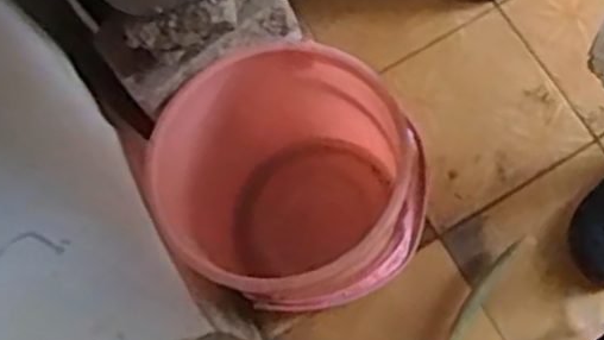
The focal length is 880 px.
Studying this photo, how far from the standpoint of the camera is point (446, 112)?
115.9 centimetres

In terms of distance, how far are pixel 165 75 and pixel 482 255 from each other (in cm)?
44.4

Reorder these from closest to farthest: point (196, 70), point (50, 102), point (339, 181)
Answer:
1. point (50, 102)
2. point (196, 70)
3. point (339, 181)

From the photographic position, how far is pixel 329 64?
97.5 cm

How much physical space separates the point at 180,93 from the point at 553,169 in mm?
484

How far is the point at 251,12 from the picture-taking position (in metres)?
0.97

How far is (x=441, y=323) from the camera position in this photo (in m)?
1.08

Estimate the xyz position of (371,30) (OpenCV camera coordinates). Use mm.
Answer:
(100, -201, 1255)

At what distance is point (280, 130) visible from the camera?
1.14 meters

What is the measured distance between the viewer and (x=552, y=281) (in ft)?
3.46

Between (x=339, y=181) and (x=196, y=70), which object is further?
(x=339, y=181)

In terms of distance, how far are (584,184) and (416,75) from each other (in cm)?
27.0

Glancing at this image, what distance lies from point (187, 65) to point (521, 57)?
468 millimetres

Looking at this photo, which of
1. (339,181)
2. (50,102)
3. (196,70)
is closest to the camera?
(50,102)

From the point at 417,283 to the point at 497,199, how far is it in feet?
0.49

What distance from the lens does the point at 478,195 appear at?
1126mm

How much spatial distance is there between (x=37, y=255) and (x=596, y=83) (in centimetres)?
79.5

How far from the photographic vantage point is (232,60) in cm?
99.3

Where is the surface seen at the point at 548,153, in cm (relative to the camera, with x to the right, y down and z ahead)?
(32.5, -2.0, 112.6)

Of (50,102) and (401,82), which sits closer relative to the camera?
(50,102)

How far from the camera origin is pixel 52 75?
85.9 centimetres

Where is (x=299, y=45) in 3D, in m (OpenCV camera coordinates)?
(-0.003, -0.142, 1.009)
